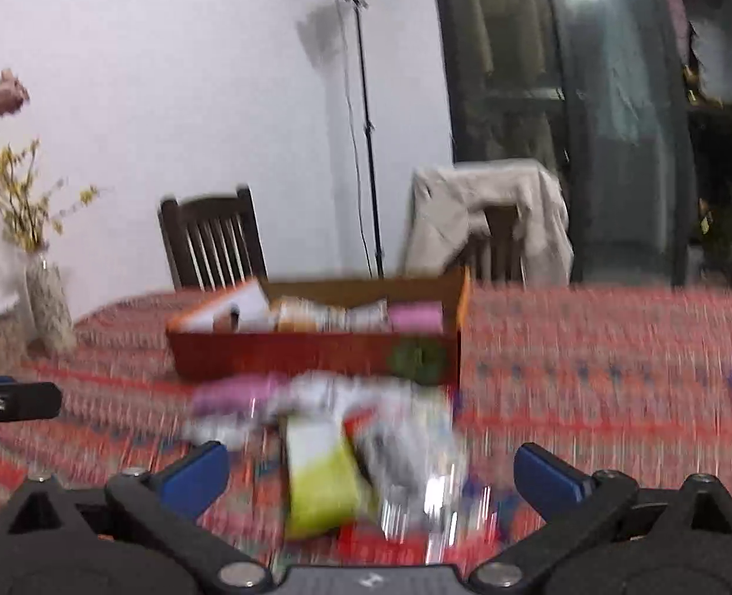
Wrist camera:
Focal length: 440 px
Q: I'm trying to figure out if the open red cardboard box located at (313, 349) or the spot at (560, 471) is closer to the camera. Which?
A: The spot at (560, 471)
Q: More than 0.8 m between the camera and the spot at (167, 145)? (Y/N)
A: Y
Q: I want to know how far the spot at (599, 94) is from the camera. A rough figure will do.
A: About 202 cm
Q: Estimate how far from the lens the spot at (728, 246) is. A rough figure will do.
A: About 254 cm
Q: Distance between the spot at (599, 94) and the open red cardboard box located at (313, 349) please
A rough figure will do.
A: About 243 cm
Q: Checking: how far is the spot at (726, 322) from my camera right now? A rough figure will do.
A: About 49 cm
